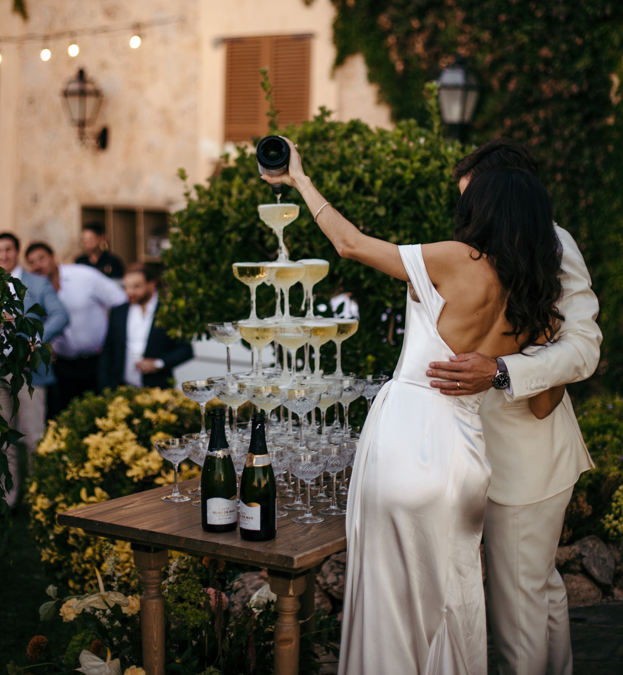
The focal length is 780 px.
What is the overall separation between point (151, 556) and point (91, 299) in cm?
442

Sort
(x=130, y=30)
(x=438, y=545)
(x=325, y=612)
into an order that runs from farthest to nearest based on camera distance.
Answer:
(x=130, y=30), (x=325, y=612), (x=438, y=545)

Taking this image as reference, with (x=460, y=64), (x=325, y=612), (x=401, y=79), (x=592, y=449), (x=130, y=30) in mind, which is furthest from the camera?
(x=130, y=30)

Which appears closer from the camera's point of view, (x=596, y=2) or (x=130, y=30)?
(x=596, y=2)

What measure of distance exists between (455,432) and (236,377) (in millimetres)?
824

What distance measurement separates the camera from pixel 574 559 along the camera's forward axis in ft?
12.7

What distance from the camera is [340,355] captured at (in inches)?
142

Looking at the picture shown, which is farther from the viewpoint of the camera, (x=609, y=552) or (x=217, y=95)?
(x=217, y=95)

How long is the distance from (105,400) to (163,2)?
24.8 ft

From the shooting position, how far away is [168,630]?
2.70 meters

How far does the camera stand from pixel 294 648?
2230mm

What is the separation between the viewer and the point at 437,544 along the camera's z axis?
2.21 metres

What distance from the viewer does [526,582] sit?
252 cm

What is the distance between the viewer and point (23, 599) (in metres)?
4.12

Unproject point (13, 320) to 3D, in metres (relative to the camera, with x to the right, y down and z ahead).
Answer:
(-0.93, -0.05, 2.41)

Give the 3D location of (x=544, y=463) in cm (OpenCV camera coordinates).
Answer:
(75, 41, 251)

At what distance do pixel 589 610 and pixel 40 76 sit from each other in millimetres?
10177

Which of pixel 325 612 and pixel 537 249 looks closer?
pixel 537 249

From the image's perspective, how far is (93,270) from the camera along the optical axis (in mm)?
6605

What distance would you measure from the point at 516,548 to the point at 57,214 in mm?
9811

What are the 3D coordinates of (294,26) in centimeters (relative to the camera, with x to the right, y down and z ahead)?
(-20, -371, 925)

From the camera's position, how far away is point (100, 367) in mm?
6000

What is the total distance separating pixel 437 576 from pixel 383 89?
7346 mm
